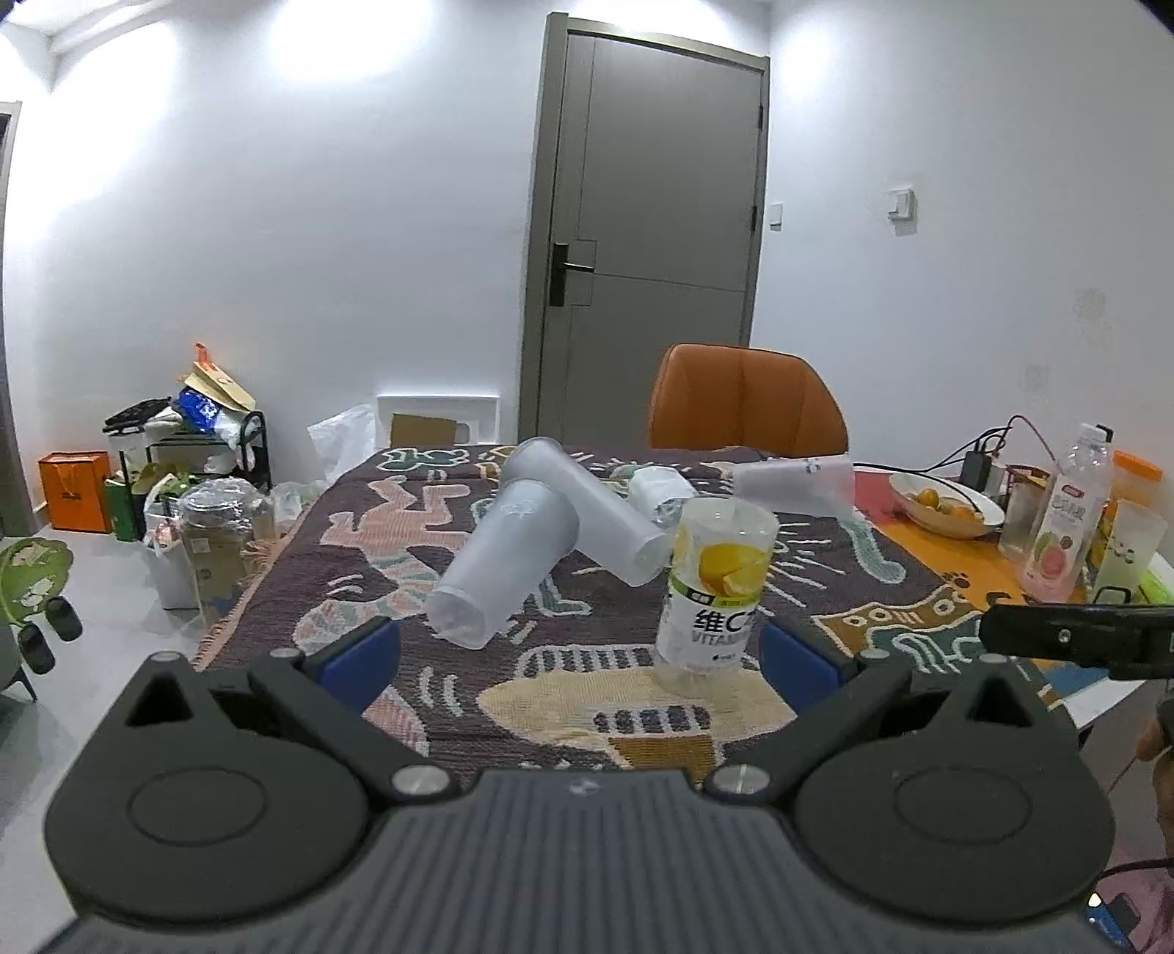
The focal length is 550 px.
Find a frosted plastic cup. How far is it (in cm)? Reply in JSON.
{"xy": [527, 531], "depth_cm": 43.3}
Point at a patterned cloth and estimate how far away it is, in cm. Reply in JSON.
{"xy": [564, 690], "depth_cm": 34.8}
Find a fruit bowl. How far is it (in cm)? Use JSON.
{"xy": [907, 485], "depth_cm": 75.5}
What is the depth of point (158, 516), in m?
1.377
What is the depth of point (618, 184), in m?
1.745
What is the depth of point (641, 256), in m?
1.859
